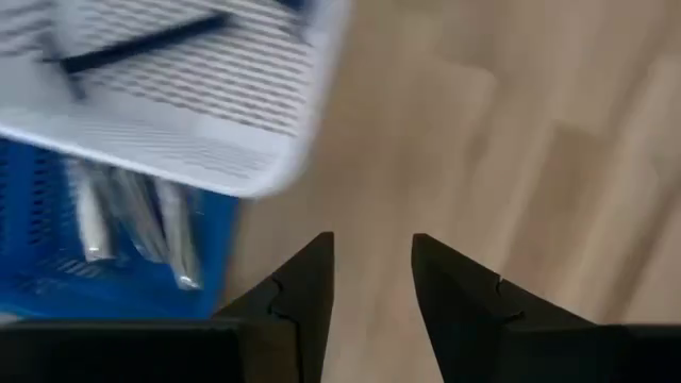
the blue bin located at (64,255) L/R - Left.
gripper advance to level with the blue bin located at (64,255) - 4 inches.
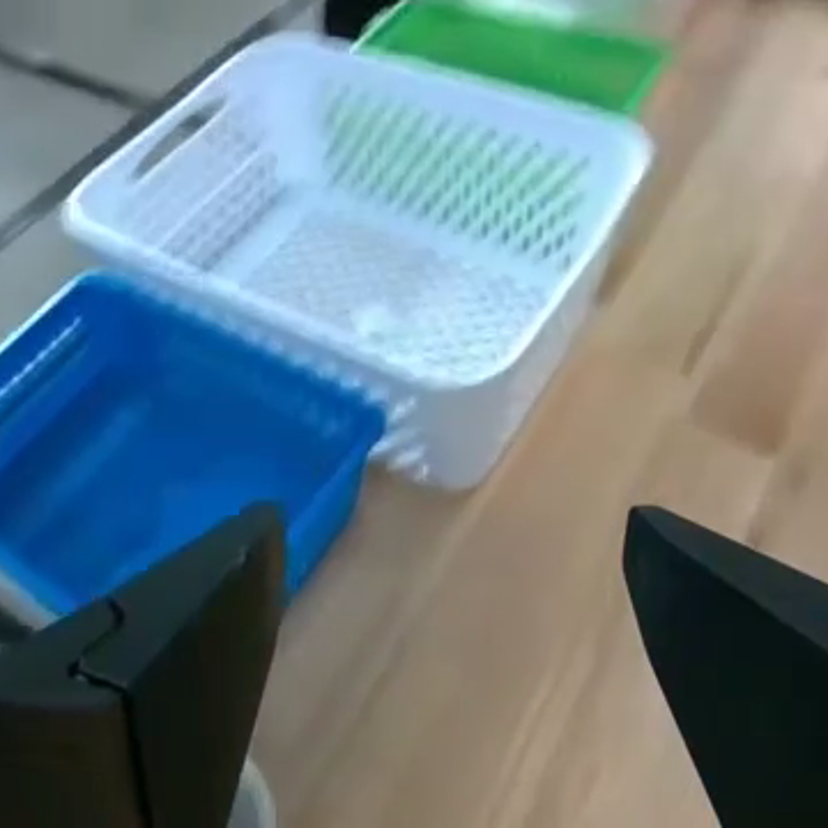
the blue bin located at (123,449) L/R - Left.
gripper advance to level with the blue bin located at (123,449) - 8 inches.
